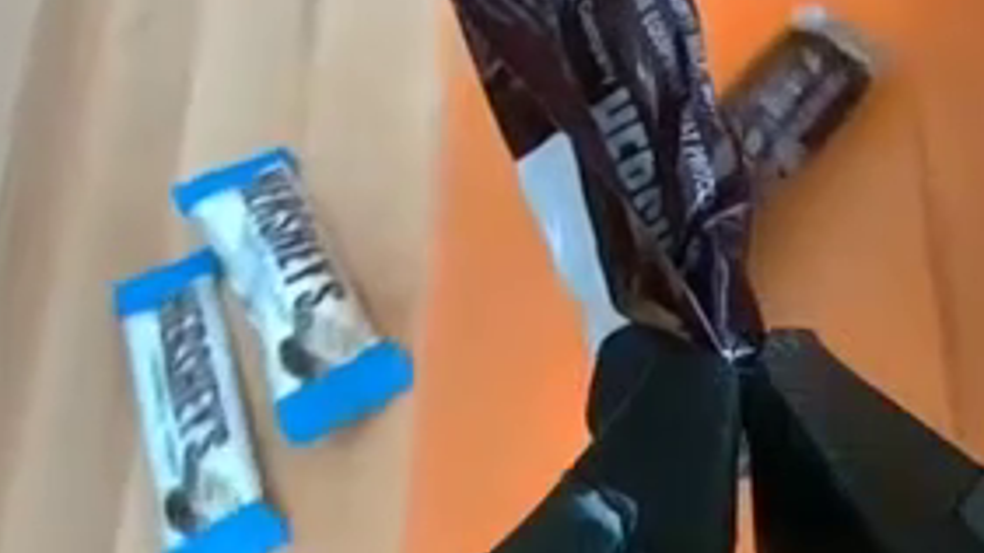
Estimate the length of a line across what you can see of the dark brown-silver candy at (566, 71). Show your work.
True span ≈ 2.1 cm
Opposite edges: (487, 102), (699, 20)
Span in the image = √((699 − 487)² + (102 − 20)²) = 227 px
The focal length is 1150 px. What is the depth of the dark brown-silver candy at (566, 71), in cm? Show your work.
Depth = focal length × true span ÷ span in the image = 1150 × 2.1 ÷ 227 = 10.6 cm
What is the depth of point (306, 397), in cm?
28.1
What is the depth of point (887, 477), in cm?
7.4
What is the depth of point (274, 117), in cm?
34.2
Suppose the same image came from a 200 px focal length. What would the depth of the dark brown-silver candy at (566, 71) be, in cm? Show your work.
Depth = focal length × true span ÷ span in the image = 200 × 2.1 ÷ 227 = 1.9 cm
